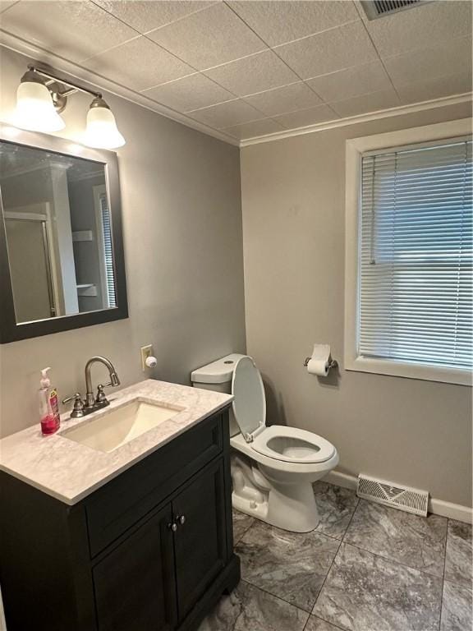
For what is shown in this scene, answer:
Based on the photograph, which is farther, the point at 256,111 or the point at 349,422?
the point at 349,422

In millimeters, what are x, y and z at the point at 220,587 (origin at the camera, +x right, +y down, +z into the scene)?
(-70, 1189, 1653)

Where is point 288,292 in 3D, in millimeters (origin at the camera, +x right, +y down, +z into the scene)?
(352, -158, 2547)

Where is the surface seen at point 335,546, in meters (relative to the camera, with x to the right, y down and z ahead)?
(0.53, 1.23, 2.01)

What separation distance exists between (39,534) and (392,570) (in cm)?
164

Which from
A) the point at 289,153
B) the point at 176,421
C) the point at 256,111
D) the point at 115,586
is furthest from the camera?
the point at 289,153

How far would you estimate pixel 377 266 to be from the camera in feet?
7.43

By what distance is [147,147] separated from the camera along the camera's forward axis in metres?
1.88

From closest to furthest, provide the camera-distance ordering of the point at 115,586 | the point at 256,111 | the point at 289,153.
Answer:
the point at 115,586, the point at 256,111, the point at 289,153

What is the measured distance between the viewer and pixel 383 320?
2299 mm

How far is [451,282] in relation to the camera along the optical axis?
2.07m

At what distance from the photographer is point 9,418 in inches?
53.4

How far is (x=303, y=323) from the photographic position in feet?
8.27

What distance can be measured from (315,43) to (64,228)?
118 cm

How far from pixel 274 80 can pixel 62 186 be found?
3.32ft

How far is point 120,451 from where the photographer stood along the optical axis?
4.02 ft

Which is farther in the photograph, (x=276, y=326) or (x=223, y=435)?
(x=276, y=326)

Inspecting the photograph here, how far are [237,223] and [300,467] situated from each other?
1.60m

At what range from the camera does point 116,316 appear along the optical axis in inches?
68.2

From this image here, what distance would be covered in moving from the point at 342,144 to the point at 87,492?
2167 mm

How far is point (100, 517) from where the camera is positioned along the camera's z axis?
44.0 inches

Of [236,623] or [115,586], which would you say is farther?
[236,623]

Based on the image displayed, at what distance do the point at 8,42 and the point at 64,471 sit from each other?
4.62 feet
